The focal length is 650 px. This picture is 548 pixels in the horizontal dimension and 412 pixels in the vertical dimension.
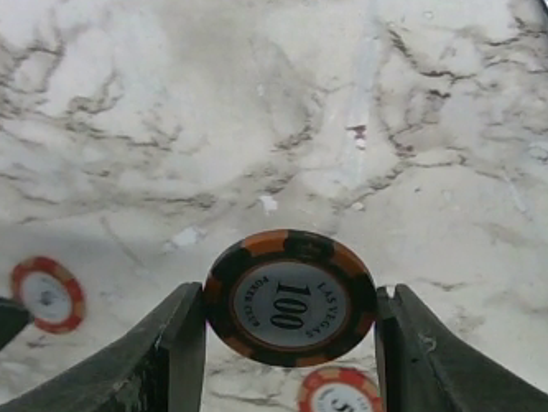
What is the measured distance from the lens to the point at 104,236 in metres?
0.286

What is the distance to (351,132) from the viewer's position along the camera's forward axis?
0.747ft

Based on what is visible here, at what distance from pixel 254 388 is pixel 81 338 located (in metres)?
0.089

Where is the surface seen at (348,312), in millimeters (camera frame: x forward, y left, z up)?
(146, -17, -24)

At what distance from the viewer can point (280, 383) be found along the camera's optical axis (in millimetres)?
282

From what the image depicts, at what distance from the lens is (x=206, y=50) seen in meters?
0.236

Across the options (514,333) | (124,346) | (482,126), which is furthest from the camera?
(514,333)

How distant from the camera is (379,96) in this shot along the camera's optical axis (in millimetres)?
219

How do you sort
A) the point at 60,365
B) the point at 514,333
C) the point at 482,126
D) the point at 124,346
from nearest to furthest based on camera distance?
the point at 124,346
the point at 482,126
the point at 514,333
the point at 60,365

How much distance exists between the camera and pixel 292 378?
27.9cm

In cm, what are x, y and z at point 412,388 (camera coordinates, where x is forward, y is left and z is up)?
(9.2, -2.0, -2.7)

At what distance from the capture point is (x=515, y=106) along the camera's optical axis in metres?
0.204

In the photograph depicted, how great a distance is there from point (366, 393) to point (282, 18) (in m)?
0.152

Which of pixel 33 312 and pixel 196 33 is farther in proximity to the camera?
pixel 33 312

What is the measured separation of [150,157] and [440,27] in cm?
12.3

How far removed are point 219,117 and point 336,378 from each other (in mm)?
117

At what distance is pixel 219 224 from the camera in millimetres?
262

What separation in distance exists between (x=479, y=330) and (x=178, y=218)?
127 mm

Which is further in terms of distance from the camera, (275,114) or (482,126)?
(275,114)

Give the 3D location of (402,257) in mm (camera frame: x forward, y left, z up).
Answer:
(239, -48, -19)

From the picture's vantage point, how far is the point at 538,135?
0.672 feet

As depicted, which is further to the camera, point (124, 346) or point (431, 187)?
point (431, 187)

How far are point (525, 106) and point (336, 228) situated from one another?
0.081 m
